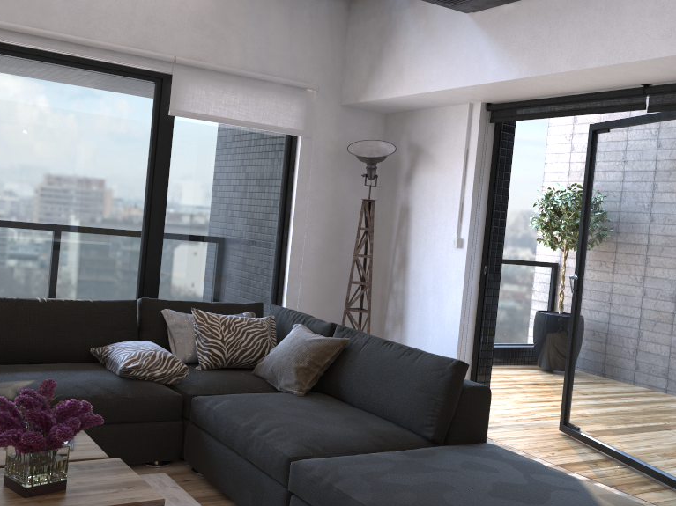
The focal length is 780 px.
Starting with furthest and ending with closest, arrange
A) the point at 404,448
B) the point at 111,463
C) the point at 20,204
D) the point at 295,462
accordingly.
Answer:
1. the point at 20,204
2. the point at 404,448
3. the point at 295,462
4. the point at 111,463

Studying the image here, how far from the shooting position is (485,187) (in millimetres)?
4918

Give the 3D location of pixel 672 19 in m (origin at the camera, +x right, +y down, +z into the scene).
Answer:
(1.41, -0.99, 3.33)

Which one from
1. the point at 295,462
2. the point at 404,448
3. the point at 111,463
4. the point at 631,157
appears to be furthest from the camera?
the point at 631,157

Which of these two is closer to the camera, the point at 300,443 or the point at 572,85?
the point at 300,443

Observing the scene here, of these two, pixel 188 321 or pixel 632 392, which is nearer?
pixel 188 321

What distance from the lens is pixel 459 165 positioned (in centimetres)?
498

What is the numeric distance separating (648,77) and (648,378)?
1.75 m

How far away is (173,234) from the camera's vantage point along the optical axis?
495 centimetres

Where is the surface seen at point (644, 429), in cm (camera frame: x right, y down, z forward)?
(174, 100, 451)

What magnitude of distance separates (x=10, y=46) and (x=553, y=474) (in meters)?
3.57

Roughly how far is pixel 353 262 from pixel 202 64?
165 centimetres

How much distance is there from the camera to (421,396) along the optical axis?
11.0 ft

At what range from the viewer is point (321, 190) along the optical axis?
17.8 feet

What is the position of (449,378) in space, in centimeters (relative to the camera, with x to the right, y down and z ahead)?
(46, 53, 330)

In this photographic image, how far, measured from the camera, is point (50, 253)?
4.55 m

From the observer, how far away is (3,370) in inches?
145

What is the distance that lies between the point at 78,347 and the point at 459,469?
218cm

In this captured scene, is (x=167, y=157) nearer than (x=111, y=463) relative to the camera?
No

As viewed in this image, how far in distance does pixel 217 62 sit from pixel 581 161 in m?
4.64

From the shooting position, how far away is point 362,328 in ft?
17.9

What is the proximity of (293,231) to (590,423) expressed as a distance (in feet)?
7.46

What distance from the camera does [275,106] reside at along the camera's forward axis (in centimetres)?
517
